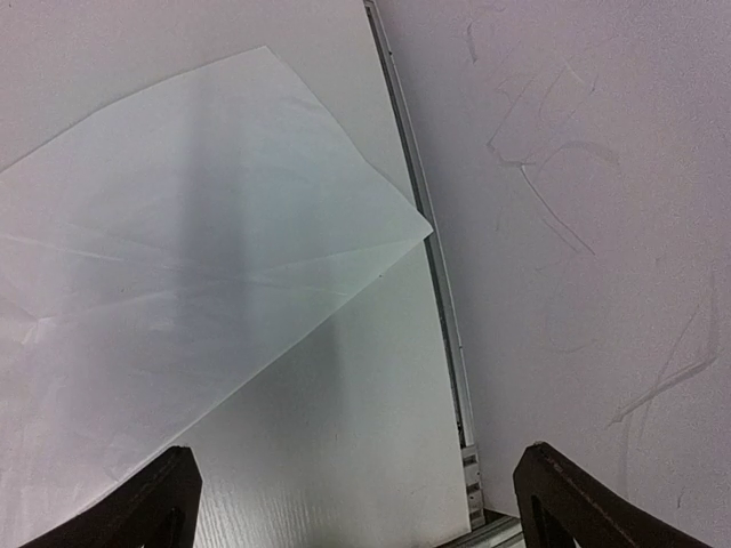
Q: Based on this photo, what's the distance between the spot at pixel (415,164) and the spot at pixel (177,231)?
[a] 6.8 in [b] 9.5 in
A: b
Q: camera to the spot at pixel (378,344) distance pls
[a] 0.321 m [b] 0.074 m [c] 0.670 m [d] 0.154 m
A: a
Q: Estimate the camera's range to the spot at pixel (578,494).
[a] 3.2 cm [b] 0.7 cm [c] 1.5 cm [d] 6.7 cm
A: d
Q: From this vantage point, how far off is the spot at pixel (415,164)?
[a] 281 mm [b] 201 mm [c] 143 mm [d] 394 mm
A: d
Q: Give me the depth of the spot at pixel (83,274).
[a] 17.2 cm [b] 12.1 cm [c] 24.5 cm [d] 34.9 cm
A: c
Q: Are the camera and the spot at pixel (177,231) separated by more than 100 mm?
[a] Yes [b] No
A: a
